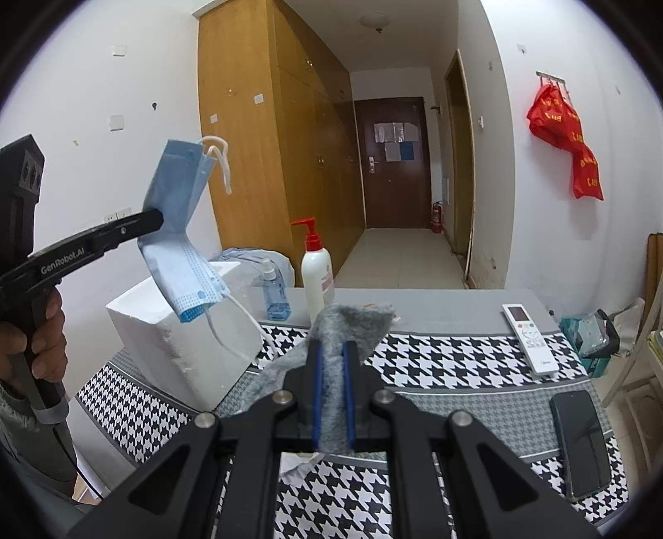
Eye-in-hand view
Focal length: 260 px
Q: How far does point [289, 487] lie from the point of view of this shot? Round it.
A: Roughly 20cm
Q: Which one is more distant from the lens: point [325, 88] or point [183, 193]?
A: Point [325, 88]
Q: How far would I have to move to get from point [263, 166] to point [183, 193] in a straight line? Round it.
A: Roughly 139cm
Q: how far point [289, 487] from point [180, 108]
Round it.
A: Roughly 186cm
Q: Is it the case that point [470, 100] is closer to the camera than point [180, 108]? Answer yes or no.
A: No
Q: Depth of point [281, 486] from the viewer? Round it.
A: Roughly 20cm
